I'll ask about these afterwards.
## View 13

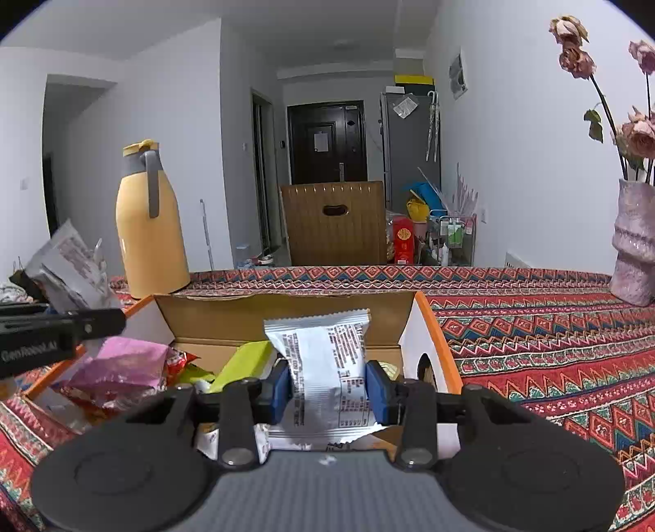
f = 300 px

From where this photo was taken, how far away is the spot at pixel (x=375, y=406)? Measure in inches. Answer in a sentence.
The range from the camera to the spot at pixel (x=375, y=406) is 4.4 inches.
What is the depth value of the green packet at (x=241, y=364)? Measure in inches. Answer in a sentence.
The green packet at (x=241, y=364) is at a depth of 10.3 inches.
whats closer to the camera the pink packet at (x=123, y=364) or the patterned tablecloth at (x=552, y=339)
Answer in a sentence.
Between the patterned tablecloth at (x=552, y=339) and the pink packet at (x=123, y=364), the nearer to the camera turns out to be the pink packet.
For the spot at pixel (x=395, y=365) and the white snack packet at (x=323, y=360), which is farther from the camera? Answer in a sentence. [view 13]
Of the spot at pixel (x=395, y=365) and the white snack packet at (x=323, y=360), the more remote from the camera is the spot at pixel (x=395, y=365).
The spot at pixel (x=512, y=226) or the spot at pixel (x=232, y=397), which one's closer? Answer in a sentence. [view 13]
The nearer to the camera, of the spot at pixel (x=232, y=397) and the spot at pixel (x=512, y=226), is the spot at pixel (x=232, y=397).
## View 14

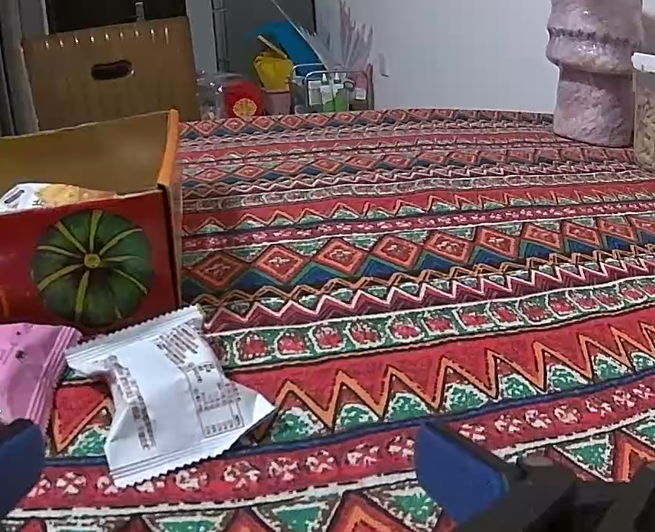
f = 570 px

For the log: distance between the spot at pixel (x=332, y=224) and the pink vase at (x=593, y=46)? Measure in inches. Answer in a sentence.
Taking depth into account, the spot at pixel (x=332, y=224) and the pink vase at (x=593, y=46) are 17.8 inches apart.
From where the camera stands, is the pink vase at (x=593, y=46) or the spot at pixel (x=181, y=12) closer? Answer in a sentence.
In this photo, of the pink vase at (x=593, y=46) and the spot at pixel (x=181, y=12), the one closer to the camera is the pink vase at (x=593, y=46).
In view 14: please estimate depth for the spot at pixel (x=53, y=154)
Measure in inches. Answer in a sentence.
The spot at pixel (x=53, y=154) is at a depth of 16.8 inches.
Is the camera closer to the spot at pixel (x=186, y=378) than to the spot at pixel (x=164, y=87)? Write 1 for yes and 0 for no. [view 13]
1
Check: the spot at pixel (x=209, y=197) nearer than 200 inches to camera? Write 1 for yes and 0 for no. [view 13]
1
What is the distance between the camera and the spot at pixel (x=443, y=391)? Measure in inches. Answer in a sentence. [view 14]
From where the picture was taken, the spot at pixel (x=443, y=391) is about 8.9 inches away.
